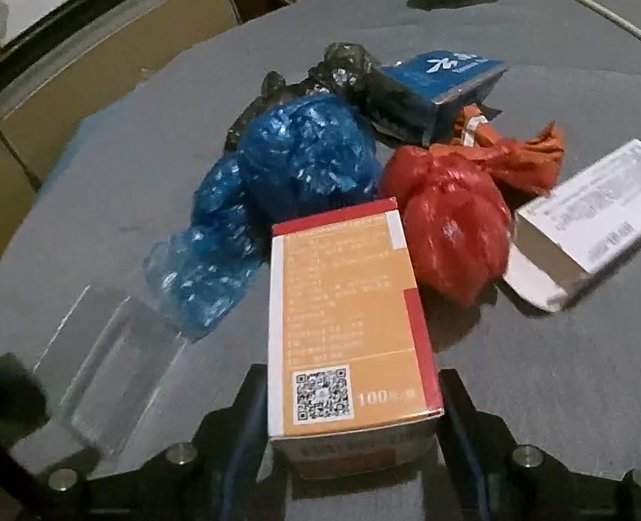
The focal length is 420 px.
Input: Roughly how far is the surface at (402,441) from the orange-and-red carton at (349,325) in the actual scene?
Output: 1.4 inches
Input: How much farther off is the surface at (18,111) than the crumpled blue bag at (268,190)?
Output: 8.5 inches
Input: Give the depth of the orange-and-red carton at (349,325) relative to the camera.
Output: 4.4 inches
Input: For my depth test, please say which of the surface at (370,220) and the surface at (402,441) is the farther object.
Output: the surface at (370,220)
